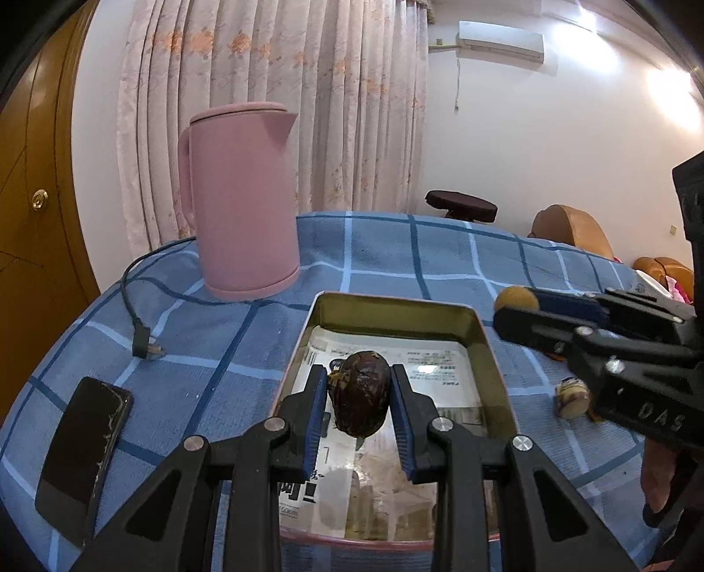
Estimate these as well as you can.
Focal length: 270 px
distance from camera to the spot at pixel (269, 204): 0.276 m
larger camera distance the spot at pixel (419, 129) or the spot at pixel (215, 397): the spot at pixel (419, 129)
spatial distance the spot at pixel (168, 376) to the spot at pixel (269, 204): 0.207 m
the spot at pixel (406, 368) camera distance: 0.234 m
